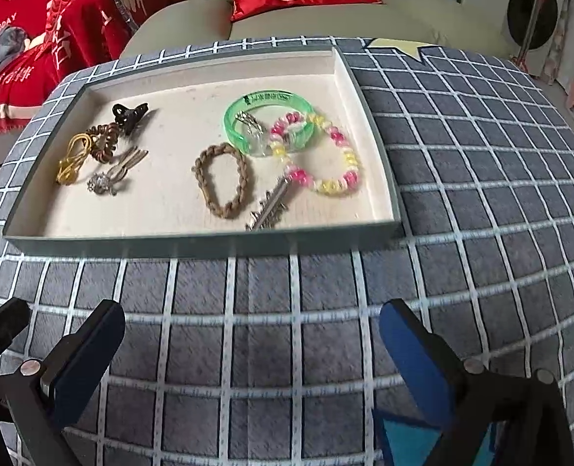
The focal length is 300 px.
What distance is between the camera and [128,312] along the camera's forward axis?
17.0 cm

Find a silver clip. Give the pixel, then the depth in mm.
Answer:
(114,176), 221 mm

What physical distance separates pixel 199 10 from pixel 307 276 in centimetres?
77.5

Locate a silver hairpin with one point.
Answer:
(269, 208)

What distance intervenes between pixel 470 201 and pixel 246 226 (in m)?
0.170

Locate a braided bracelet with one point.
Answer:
[222, 186]

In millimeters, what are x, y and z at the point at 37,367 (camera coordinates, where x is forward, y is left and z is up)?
(56, 66, -39)

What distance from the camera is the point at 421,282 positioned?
0.175 metres

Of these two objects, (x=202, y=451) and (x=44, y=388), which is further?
(x=202, y=451)

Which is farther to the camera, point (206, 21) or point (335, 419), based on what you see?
point (206, 21)

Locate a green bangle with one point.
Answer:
(269, 120)

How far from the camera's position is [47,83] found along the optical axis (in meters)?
0.635

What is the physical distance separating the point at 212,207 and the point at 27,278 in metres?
0.171

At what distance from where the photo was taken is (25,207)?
0.187m

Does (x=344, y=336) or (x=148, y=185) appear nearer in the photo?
(x=344, y=336)

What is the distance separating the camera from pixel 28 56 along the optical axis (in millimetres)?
694

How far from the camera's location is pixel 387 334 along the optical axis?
0.344ft

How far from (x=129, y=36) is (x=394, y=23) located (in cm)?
68.4

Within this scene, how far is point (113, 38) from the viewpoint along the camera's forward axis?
58.7 cm

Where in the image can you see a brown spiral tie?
(105, 139)

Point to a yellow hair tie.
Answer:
[75, 157]

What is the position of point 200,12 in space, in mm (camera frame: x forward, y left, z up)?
(603, 207, 566)

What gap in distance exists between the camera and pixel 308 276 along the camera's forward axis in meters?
0.181
